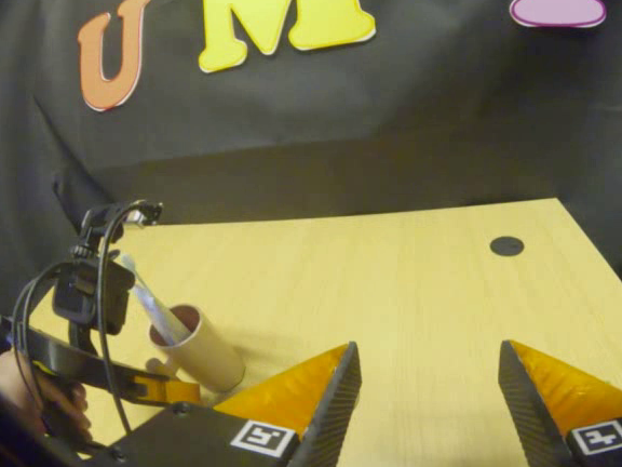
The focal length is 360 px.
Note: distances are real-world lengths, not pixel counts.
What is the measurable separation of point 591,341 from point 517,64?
45.5 cm

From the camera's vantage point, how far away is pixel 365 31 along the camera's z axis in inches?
18.13

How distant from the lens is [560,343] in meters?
0.292

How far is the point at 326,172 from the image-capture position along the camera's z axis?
62.5 cm

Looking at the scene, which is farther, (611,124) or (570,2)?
(611,124)

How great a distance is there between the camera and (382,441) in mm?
272

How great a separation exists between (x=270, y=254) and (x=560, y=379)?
55.0 cm

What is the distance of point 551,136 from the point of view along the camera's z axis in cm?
46.1

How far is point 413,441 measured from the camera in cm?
26.2

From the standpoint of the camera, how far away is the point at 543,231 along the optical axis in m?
0.464

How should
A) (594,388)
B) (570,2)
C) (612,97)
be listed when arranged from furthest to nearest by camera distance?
1. (612,97)
2. (570,2)
3. (594,388)

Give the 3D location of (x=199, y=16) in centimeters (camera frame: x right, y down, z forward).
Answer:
(-24.7, -42.8, 52.1)

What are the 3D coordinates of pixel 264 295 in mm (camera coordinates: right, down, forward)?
(-73, 102, 521)

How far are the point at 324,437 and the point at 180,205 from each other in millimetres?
770

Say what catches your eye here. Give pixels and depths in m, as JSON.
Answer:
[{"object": "toothpaste", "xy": [149, 304], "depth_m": 0.320}, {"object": "cup", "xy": [200, 347], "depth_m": 0.337}, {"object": "desktop", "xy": [410, 282], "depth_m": 0.460}]

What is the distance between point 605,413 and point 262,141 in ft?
2.083

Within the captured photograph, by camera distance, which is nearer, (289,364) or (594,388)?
(594,388)

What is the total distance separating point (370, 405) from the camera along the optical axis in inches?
12.29
